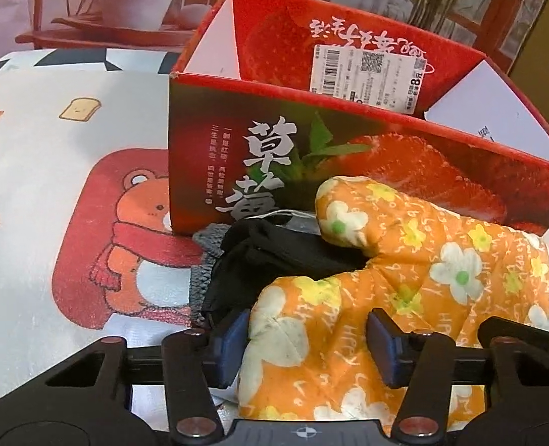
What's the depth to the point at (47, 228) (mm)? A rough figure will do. 256
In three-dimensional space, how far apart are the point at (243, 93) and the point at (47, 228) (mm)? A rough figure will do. 189
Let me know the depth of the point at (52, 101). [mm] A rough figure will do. 363
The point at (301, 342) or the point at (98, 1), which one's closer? point at (301, 342)
